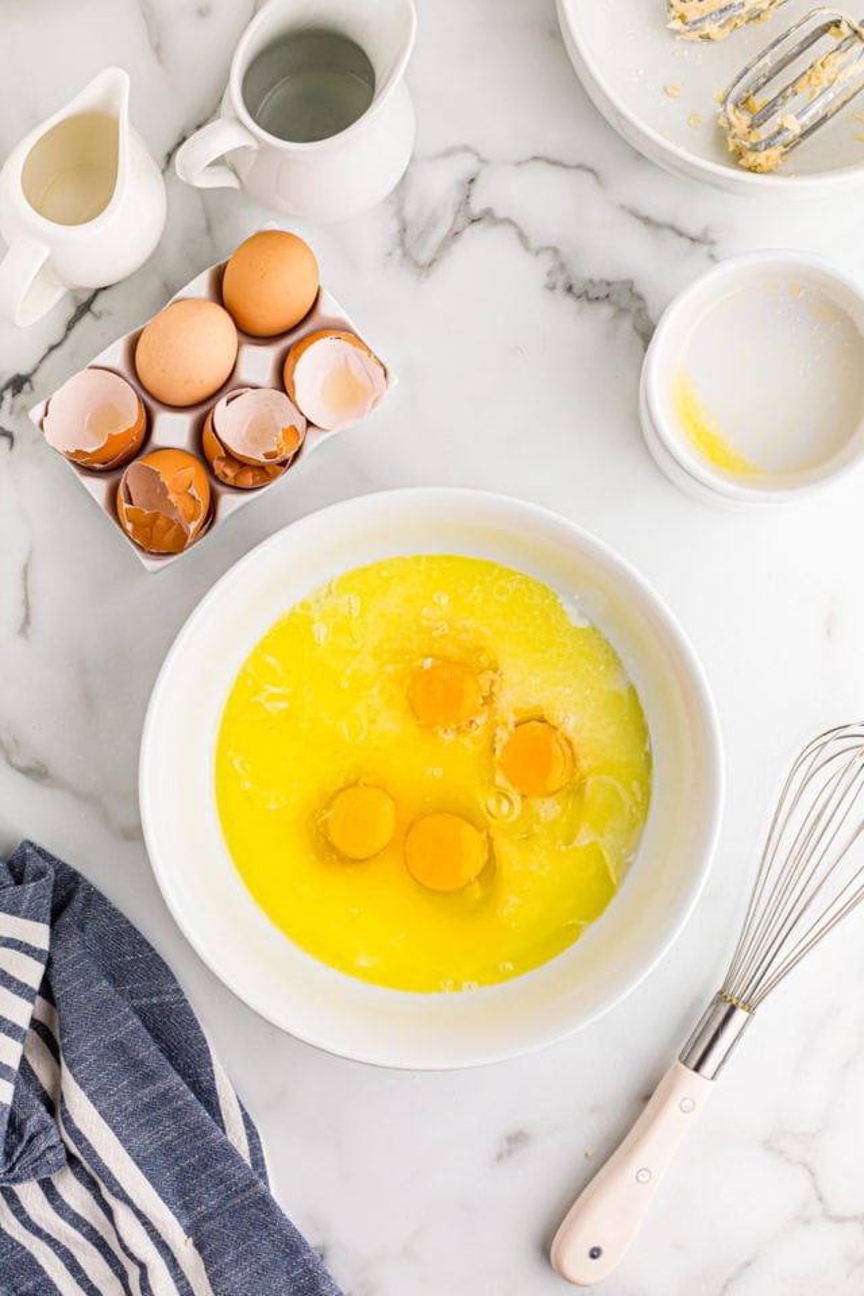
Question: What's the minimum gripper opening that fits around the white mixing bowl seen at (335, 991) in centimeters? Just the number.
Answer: 26.1

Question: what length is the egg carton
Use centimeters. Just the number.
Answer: 14.0

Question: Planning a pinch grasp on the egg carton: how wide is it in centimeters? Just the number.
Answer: 9.5

